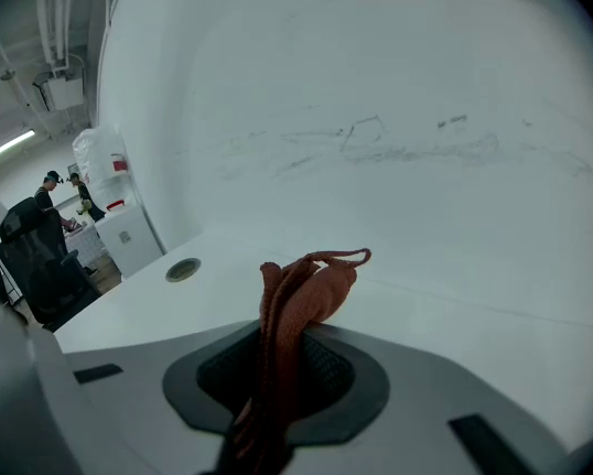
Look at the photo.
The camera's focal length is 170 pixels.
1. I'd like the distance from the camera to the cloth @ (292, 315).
90 millimeters.
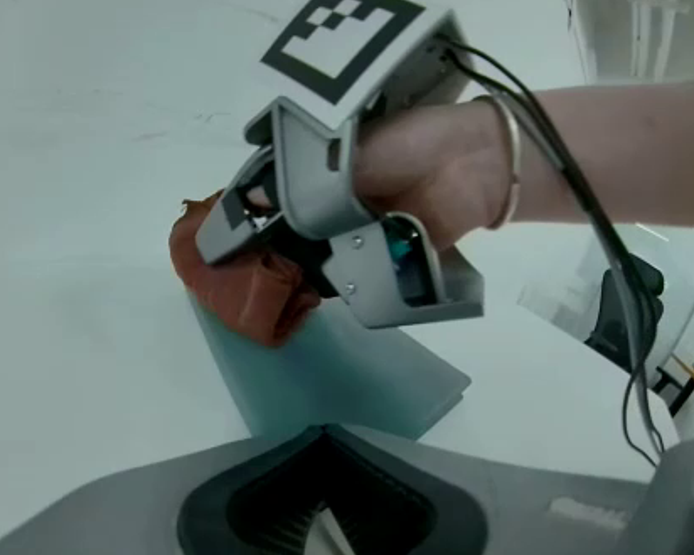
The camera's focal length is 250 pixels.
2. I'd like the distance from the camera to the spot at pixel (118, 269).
205 millimeters.
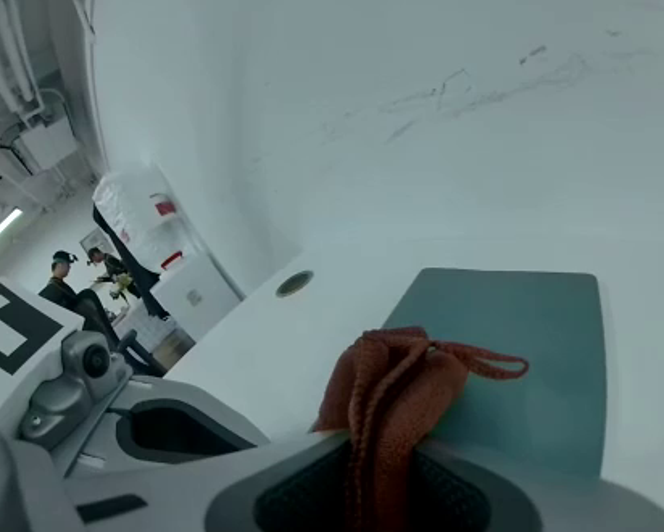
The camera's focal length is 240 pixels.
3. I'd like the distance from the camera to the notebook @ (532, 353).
99 millimeters.
